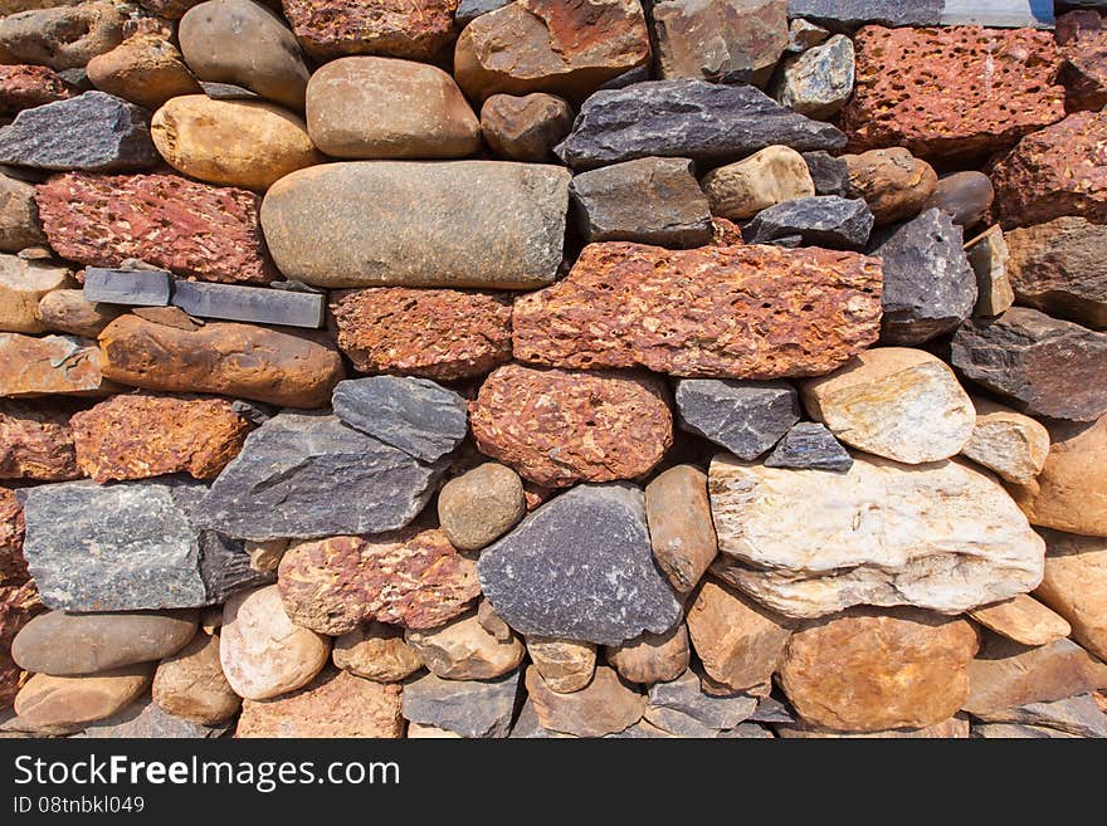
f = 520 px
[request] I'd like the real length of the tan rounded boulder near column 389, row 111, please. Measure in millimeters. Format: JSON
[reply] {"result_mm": 188}
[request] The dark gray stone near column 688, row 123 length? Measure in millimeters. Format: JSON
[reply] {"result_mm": 281}
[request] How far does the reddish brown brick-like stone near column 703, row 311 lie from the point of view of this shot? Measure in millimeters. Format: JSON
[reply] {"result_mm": 554}
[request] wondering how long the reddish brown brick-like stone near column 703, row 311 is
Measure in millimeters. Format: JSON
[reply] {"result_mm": 395}
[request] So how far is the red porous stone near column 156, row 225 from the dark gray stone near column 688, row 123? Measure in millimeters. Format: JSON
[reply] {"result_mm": 604}
